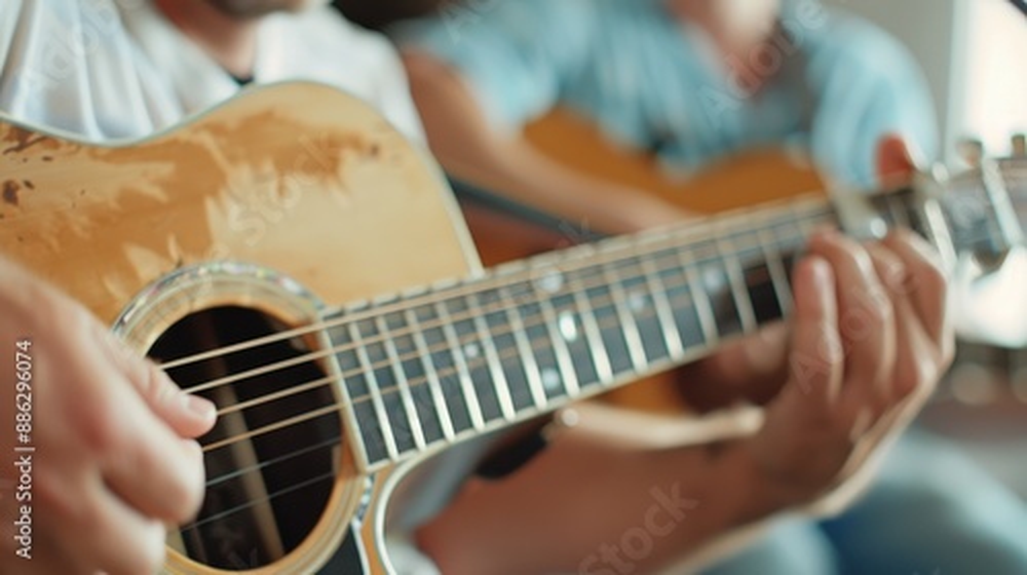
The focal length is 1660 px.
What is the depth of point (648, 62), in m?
0.809
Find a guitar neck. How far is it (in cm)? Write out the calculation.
Pixel: (559, 325)
Opposite edges: (346, 395), (834, 218)
Span in the image = sqrt((834 - 346)**2 + (395 - 218)**2) = 519 px
Real span ~ 21.9 cm
Distance = focal length * real span / span in the image = 1660 * 21.9 / 519 = 70.0 cm
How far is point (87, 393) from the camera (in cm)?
55.6
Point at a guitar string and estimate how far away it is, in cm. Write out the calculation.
Pixel: (524, 265)
Opposite edges: (161, 364), (826, 204)
Span in the image = sqrt((826 - 161)**2 + (364 - 204)**2) = 684 px
Real span ~ 30.4 cm
Distance = focal length * real span / span in the image = 1660 * 30.4 / 684 = 73.8 cm
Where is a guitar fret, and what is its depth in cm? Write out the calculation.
Pixel: (374, 395)
Opposite edges: (352, 323), (395, 458)
Span in the image = sqrt((395 - 352)**2 + (458 - 323)**2) = 142 px
Real span ~ 5.5 cm
Distance = focal length * real span / span in the image = 1660 * 5.5 / 142 = 64.3 cm
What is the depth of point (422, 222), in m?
0.684
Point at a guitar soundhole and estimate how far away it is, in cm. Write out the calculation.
Pixel: (255, 438)
Opposite edges: (241, 309), (268, 563)
Span in the image = sqrt((268 - 241)**2 + (563 - 309)**2) = 255 px
Real span ~ 9.7 cm
Distance = focal length * real span / span in the image = 1660 * 9.7 / 255 = 63.1 cm
